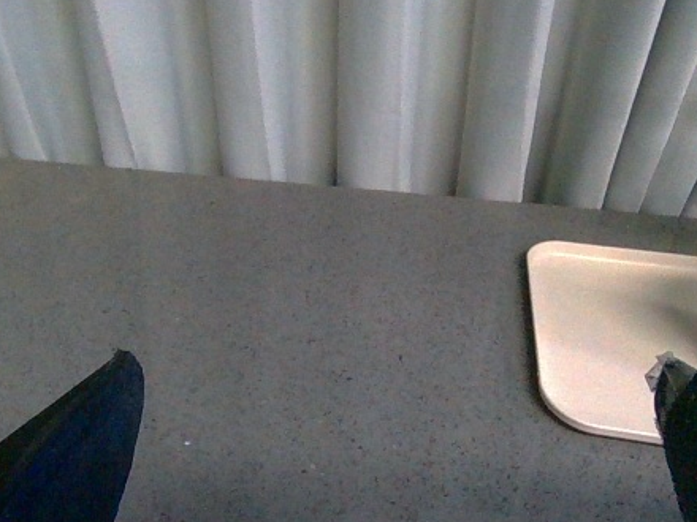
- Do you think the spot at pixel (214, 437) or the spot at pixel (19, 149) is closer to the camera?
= spot at pixel (214, 437)
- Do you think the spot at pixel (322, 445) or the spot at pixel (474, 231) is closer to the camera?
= spot at pixel (322, 445)
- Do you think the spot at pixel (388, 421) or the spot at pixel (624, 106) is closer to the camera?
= spot at pixel (388, 421)
